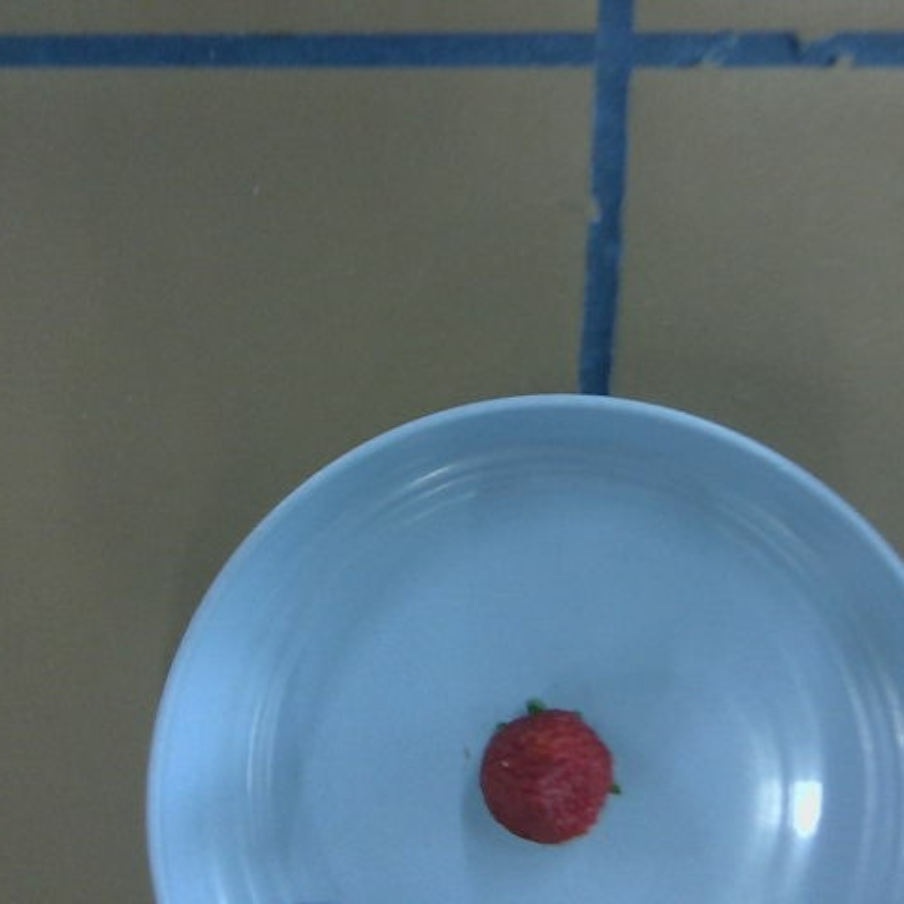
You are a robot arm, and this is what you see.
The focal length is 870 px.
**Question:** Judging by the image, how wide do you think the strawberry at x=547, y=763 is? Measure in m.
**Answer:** Around 0.034 m across.

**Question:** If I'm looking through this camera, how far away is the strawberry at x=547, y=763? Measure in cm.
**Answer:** About 22.0 cm from the camera.

